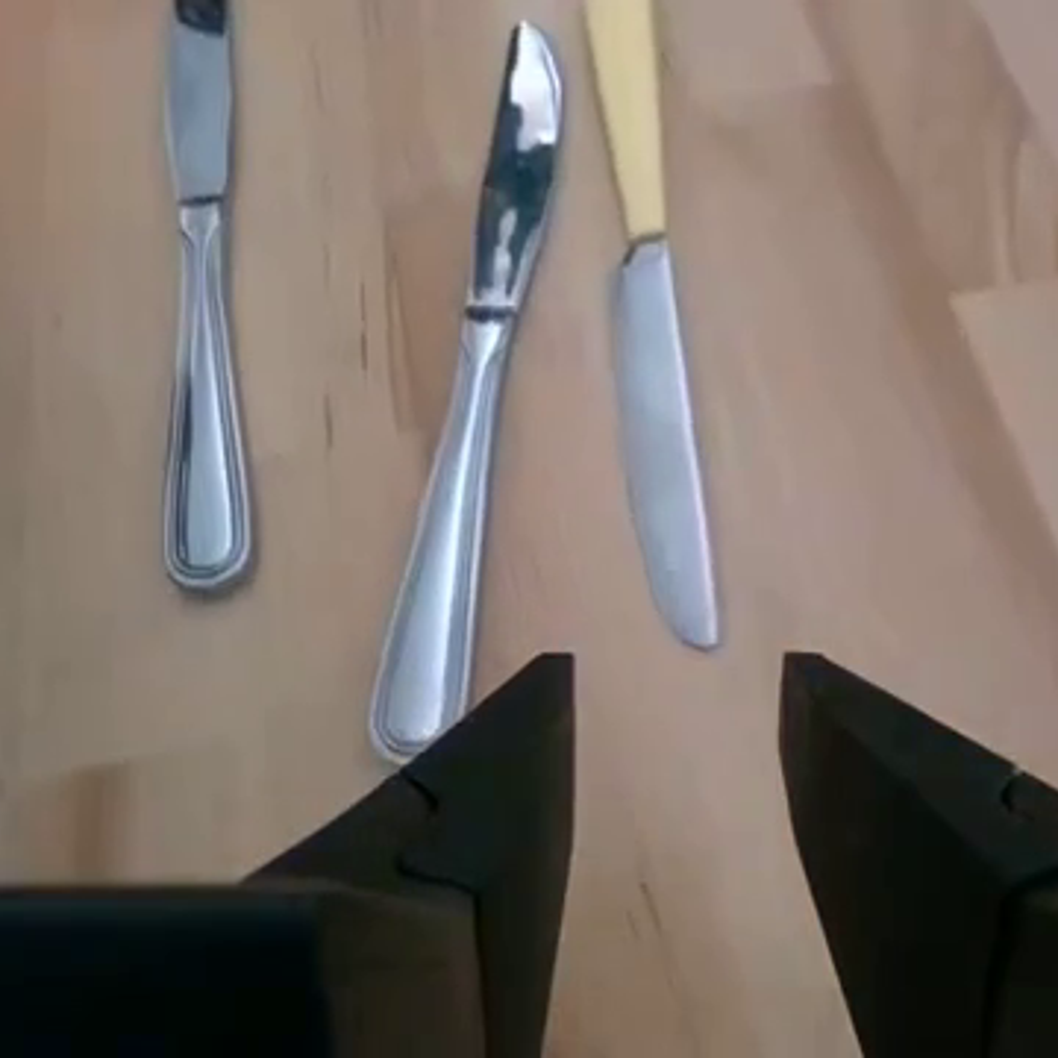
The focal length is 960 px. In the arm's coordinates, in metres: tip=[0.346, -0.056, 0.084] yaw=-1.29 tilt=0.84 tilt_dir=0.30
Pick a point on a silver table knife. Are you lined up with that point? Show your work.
Silver table knife: pixel (650, 348)
Going straight down, the gripper lands at: (661, 848)
Gap right in the image: about 0.002 m
Gap up in the image: about 0.117 m
Image right, in the arm's axes = (cos(yaw), sin(yaw)) = (cos(-1.29), sin(-1.29)) = (0.277, -0.961)
Image up, in the arm's axes = (-sin(yaw), cos(yaw)) = (0.961, 0.277)
Move = gap right * image right + gap up * image up = 0.002 * (0.277, -0.961) + 0.117 * (0.961, 0.277) = (0.113, 0.030) m
Target = tip + move = (0.346, -0.056) + (0.113, 0.030) = (0.459, -0.026) m
Length of the move = sqrt(0.113^2 + 0.030^2) = 0.117 m
Lined up (within 0.02 m)? 0.117 >= 0.02, so no
